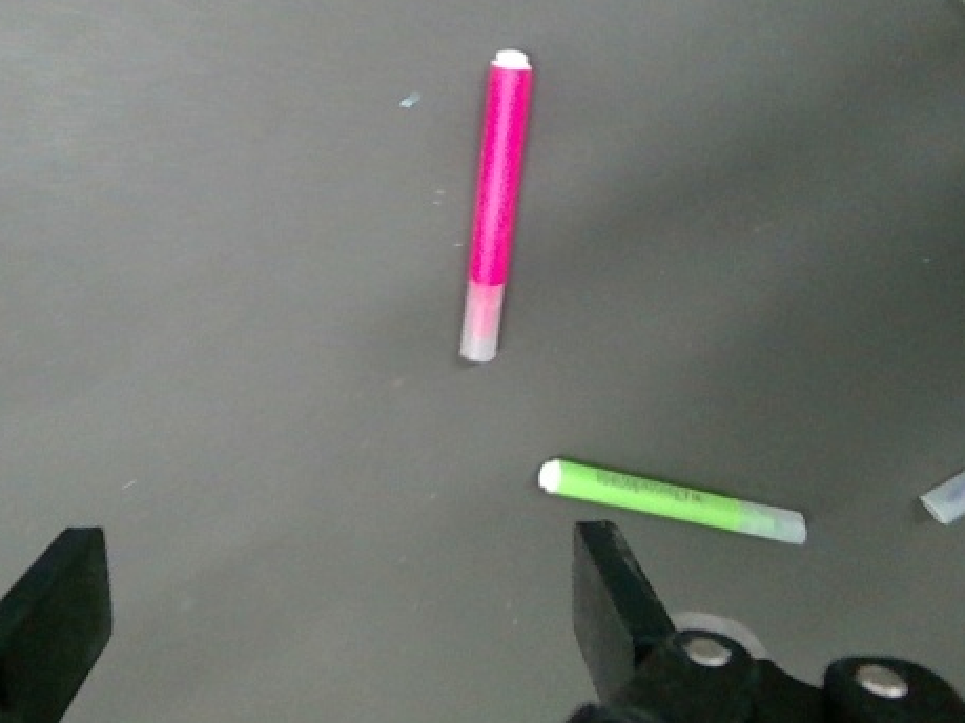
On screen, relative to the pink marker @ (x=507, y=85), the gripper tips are lower.
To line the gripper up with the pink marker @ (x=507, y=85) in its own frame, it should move 5.6 cm to the right and 12.3 cm up.
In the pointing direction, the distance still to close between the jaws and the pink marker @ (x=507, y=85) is 18.2 cm.
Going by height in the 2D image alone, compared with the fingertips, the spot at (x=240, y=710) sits lower.
